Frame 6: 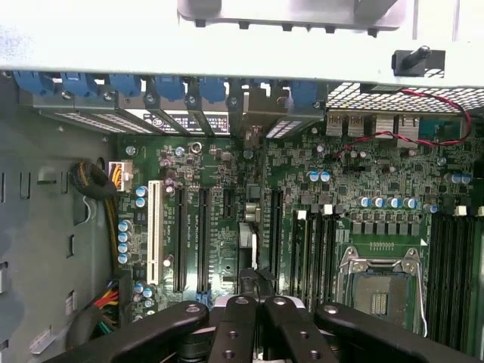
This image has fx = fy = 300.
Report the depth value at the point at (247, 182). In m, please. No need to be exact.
0.26 m
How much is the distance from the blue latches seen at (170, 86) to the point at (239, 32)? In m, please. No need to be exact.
0.04 m
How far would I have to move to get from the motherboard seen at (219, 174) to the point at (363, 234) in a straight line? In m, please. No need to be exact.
0.14 m
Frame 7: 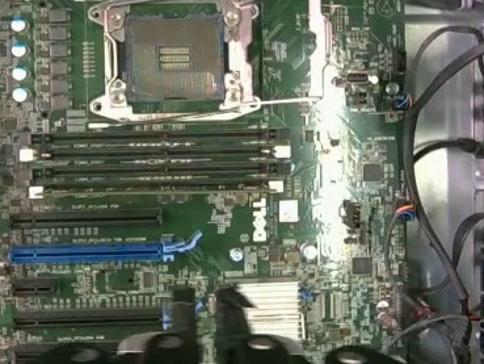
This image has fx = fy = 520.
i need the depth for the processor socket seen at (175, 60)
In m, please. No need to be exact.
0.30 m
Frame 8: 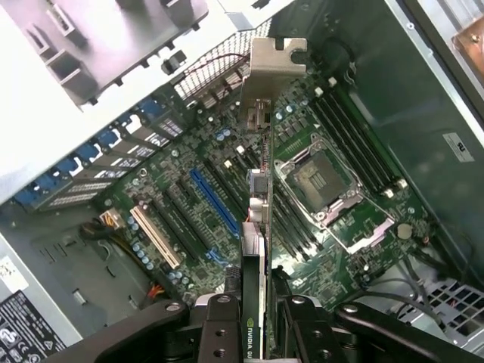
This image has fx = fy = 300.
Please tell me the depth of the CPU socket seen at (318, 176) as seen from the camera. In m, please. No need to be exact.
0.36 m
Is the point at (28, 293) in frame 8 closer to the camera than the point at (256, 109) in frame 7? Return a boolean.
true
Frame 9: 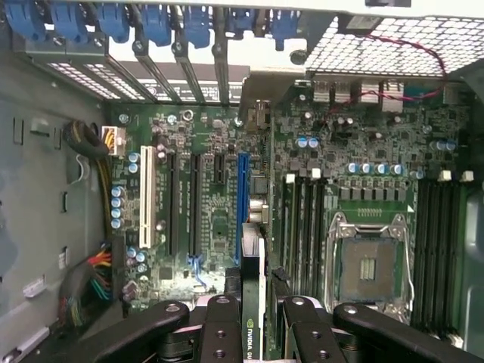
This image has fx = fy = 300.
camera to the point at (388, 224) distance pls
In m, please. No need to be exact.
0.27 m
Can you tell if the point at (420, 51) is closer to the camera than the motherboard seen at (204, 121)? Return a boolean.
true
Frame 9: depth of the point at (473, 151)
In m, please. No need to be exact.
0.26 m
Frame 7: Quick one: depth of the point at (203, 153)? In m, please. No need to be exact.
0.31 m
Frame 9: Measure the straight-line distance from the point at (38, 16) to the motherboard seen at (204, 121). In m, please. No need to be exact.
0.14 m
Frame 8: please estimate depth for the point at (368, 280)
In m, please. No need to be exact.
0.37 m
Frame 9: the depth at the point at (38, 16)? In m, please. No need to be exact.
0.14 m
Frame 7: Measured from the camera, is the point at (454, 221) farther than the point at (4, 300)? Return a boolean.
true
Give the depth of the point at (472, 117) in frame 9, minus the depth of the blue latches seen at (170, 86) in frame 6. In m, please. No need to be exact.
0.13 m
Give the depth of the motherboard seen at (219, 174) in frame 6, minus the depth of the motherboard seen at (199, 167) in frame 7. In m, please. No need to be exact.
-0.06 m
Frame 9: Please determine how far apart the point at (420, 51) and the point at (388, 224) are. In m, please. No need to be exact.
0.15 m
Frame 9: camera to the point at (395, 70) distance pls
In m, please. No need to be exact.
0.21 m
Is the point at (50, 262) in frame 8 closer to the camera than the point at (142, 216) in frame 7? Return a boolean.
true
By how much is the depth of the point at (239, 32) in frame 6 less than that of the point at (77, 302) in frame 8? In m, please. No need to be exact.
0.13 m
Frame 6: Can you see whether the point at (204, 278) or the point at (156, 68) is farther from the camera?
the point at (204, 278)
